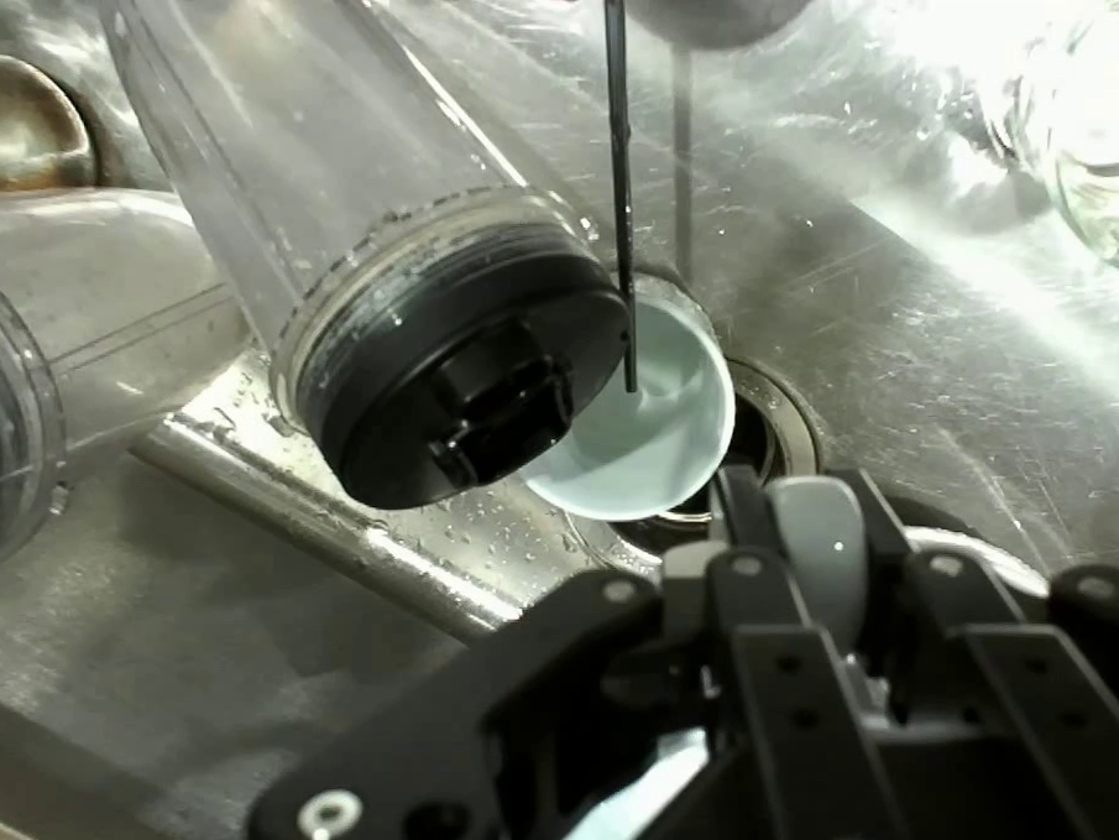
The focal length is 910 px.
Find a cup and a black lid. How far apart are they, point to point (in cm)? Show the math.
Cup: at (637, 455), depth ≈ 37.1 cm
Black lid: at (445, 394), depth ≈ 22.3 cm
Gap across the image ≈ 5.0 cm
Depth gap = 37.1 − 22.3 = 14.8 cm
Distance = √(gap across the image² + depth gap²) = √(5.0² + 14.8²) = 15.6 cm
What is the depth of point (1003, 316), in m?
0.37
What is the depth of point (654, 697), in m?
0.12
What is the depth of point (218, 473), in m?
0.41
